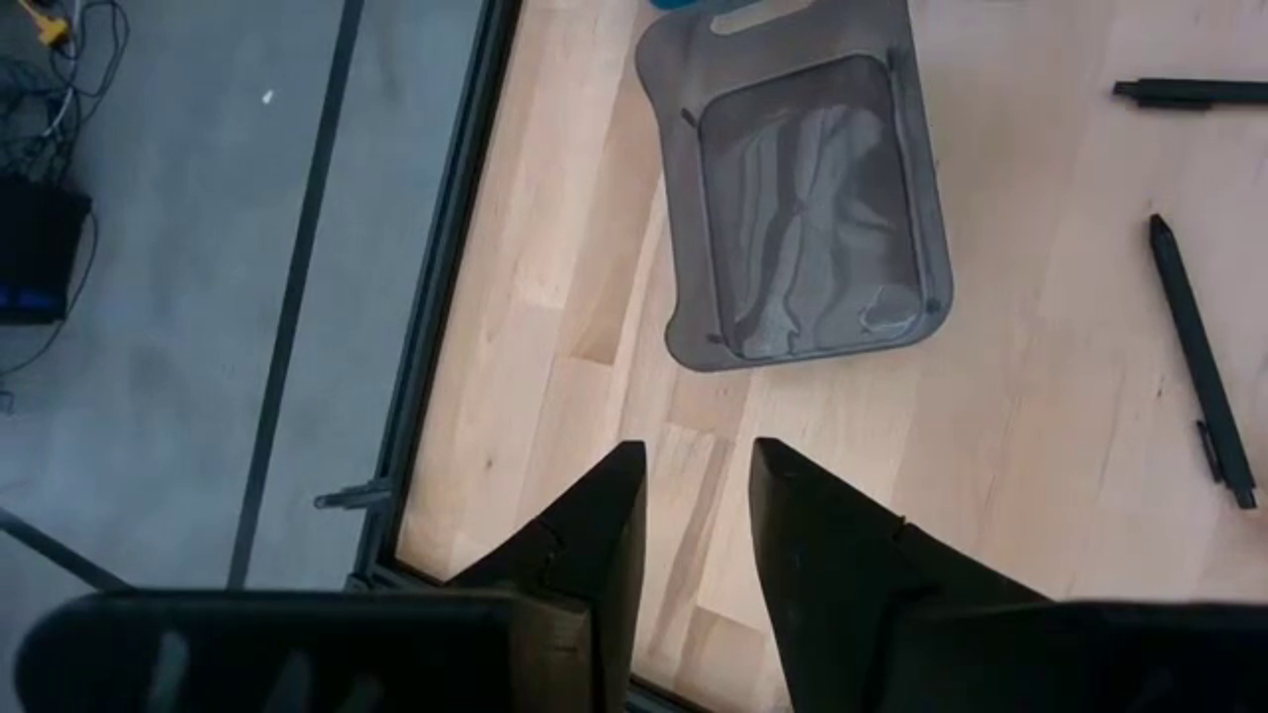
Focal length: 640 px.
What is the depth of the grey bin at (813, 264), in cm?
36.2
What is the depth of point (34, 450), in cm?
236.2
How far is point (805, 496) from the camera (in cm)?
8.2
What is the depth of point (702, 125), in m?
0.421
